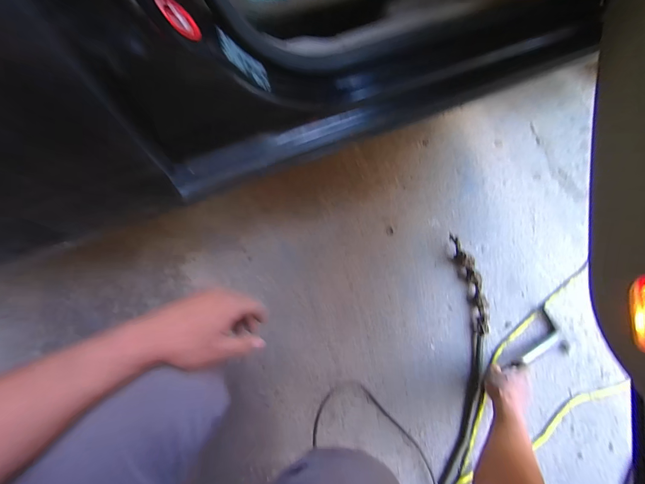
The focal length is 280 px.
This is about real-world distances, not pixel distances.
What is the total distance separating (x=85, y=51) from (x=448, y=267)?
2.813 ft

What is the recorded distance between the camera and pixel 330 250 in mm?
791

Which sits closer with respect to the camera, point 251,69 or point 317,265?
point 251,69

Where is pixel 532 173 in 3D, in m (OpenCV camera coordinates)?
(0.737, -0.241, 0.988)

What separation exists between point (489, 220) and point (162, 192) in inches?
34.41

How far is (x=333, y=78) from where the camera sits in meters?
0.530

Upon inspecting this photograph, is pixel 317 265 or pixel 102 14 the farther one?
pixel 317 265

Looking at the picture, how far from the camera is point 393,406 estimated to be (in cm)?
68.1

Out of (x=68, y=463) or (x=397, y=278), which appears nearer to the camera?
(x=68, y=463)

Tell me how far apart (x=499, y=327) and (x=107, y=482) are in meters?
0.852

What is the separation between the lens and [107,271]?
0.771 m

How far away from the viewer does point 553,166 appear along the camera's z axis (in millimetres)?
1001

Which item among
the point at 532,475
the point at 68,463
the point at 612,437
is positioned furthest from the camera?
the point at 612,437

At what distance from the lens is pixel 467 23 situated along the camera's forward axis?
635mm

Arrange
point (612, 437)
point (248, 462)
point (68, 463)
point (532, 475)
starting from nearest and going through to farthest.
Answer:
point (68, 463) → point (532, 475) → point (248, 462) → point (612, 437)

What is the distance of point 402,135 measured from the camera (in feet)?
3.101

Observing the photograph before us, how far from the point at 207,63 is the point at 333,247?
0.504 m

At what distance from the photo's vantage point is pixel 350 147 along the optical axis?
0.905m

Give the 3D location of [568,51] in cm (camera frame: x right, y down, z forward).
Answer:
(57.8, -44.7, 66.0)

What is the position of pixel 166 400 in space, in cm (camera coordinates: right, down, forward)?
(-17.0, 17.3, 30.7)

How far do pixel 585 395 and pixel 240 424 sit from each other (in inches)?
34.46

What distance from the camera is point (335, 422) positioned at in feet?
2.186

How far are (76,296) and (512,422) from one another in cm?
103.8
